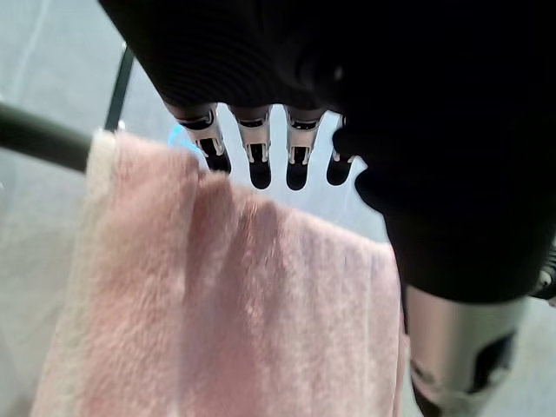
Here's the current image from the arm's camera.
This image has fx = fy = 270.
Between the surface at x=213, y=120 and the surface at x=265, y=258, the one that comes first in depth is the surface at x=213, y=120.
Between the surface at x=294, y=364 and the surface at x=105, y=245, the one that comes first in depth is the surface at x=105, y=245.
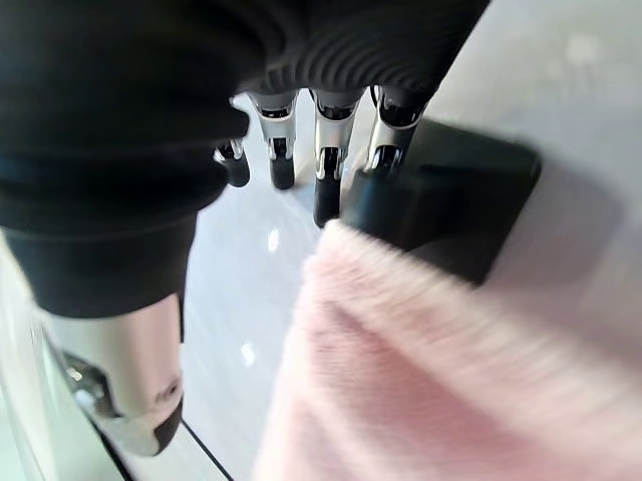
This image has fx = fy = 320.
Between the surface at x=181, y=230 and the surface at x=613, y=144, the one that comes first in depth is the surface at x=181, y=230.
